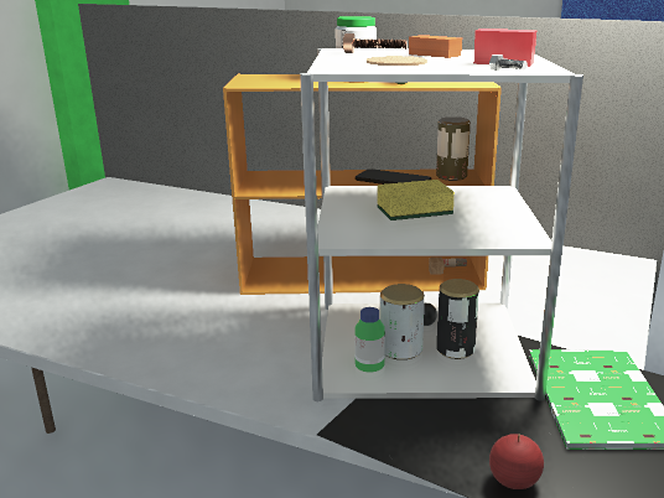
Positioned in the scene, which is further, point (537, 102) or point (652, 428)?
point (537, 102)

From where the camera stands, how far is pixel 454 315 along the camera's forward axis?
1.077 meters

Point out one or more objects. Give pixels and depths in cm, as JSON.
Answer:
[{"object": "phone", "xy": [388, 177], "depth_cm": 137.7}, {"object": "block", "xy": [435, 46], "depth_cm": 101.0}, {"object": "coaster", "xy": [397, 61], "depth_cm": 93.5}, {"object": "can", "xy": [457, 318], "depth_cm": 107.8}]

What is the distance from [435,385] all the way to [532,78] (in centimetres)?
48.8

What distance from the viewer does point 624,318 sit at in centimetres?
124.3

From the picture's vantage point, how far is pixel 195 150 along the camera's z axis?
2.001m

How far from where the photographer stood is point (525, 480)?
2.657 feet

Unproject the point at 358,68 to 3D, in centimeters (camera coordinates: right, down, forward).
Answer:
(3.6, -24.1, 89.5)

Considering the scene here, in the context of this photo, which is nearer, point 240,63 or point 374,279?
point 374,279

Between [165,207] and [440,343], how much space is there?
105.9 cm

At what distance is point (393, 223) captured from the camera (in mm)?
1032

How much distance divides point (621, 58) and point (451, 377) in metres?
0.812

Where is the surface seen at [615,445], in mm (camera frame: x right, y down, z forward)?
(392, 273, 900)

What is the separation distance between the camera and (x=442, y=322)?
1097mm

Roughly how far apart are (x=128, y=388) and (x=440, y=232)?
1.840ft

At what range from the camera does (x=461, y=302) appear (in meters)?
1.066

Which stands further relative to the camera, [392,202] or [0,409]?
[0,409]

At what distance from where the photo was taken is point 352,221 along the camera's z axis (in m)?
1.046
